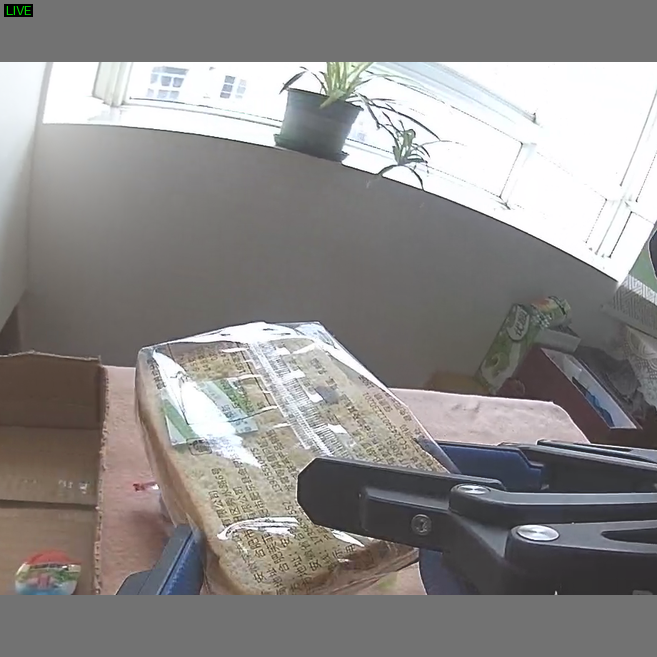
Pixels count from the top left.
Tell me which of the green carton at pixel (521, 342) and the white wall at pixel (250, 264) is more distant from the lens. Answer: the green carton
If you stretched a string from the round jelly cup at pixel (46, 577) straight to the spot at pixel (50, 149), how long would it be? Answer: 70.0 cm
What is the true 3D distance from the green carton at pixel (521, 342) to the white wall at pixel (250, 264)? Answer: 68.6 cm
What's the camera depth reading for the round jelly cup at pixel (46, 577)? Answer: 17.6 cm
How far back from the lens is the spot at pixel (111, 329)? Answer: 80.9 cm
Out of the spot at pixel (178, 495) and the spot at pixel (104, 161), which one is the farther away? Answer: the spot at pixel (104, 161)
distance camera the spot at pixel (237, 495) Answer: 11.2 cm
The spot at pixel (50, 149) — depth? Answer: 60.3 cm
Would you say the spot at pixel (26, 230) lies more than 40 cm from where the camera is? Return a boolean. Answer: true
